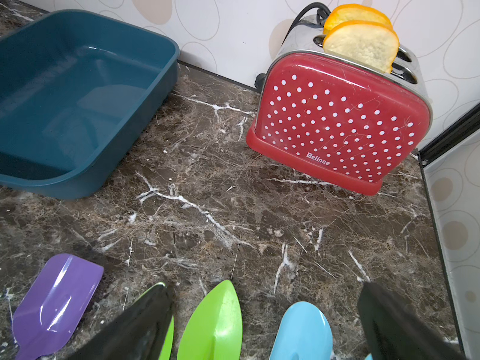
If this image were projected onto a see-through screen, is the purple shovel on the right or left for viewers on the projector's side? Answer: left
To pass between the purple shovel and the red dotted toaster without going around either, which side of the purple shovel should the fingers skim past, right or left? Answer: right
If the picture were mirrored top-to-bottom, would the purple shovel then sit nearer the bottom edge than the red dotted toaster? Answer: no
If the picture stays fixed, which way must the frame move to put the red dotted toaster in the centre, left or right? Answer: right
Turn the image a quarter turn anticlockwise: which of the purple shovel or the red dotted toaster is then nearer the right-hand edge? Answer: the purple shovel
